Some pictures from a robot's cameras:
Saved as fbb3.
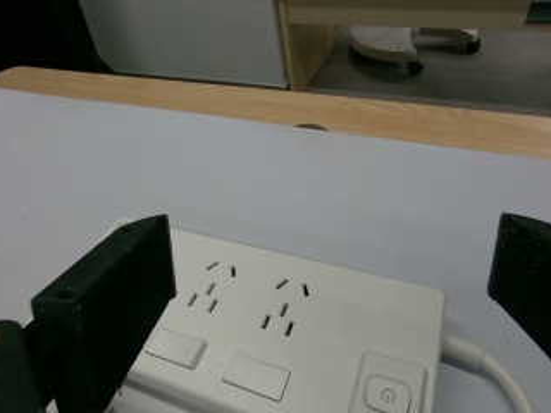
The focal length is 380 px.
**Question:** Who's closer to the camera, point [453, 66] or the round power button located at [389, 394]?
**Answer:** the round power button located at [389, 394]

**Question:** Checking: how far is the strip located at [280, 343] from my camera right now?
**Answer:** 0.180 m

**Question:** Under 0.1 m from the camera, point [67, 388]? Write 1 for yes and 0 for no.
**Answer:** 1

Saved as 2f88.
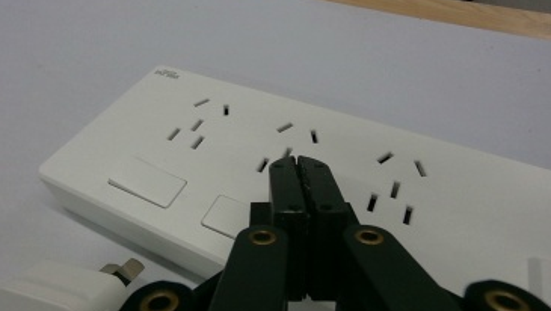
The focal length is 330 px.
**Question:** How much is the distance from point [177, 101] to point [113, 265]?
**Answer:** 0.078 m

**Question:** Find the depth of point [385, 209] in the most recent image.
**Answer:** 0.116 m

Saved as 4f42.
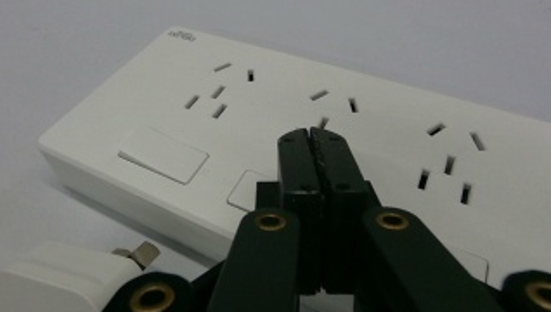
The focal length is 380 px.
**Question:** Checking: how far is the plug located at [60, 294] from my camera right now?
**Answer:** 0.086 m

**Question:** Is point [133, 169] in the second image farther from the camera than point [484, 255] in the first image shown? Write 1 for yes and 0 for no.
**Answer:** 0

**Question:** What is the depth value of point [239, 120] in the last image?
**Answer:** 0.136 m

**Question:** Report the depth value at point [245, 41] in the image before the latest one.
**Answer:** 0.242 m

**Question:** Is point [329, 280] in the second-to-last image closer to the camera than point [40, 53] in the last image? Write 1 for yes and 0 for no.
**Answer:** 1

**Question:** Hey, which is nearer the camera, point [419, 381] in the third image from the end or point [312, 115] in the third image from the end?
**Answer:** point [419, 381] in the third image from the end

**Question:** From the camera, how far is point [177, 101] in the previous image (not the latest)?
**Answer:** 0.158 m

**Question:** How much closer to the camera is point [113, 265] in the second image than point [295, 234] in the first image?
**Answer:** 0.137 m

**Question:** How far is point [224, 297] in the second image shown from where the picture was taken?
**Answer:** 0.054 m

